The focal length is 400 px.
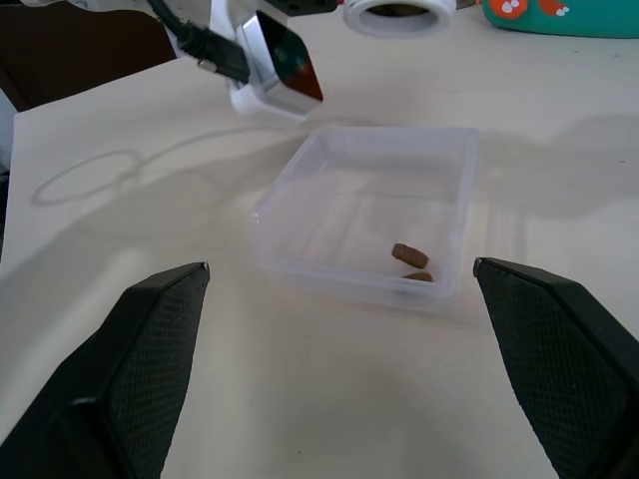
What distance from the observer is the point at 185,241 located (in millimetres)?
265

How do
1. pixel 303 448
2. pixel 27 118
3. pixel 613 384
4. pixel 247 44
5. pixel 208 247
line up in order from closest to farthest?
pixel 613 384, pixel 303 448, pixel 247 44, pixel 208 247, pixel 27 118

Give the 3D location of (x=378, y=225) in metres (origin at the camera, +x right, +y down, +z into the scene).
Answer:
(0.042, -0.005, 0.244)

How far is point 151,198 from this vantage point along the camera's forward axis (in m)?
0.32

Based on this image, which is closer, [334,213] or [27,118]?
[334,213]

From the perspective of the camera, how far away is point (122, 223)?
0.30 metres

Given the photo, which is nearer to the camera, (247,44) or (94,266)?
(247,44)

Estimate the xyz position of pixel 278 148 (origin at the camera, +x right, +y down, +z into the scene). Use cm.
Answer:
(-2.9, -7.4, 34.3)

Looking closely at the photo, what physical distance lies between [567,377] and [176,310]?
0.07 metres

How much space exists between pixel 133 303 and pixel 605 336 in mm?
81

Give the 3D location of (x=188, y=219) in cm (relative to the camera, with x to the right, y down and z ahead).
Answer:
(-9.0, -1.0, 28.6)

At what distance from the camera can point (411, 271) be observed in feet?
0.69

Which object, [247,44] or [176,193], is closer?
[247,44]

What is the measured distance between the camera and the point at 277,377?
0.565 ft

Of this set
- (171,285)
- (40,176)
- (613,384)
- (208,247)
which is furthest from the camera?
(40,176)

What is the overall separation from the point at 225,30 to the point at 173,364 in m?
0.17

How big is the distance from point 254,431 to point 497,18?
1.695 ft

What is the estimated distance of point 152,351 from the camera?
68mm

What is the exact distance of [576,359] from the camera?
0.214 ft

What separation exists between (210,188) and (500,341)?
0.26 meters

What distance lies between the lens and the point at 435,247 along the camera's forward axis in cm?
22.0

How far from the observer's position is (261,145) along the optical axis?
353 millimetres

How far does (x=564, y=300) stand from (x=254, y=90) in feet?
0.53
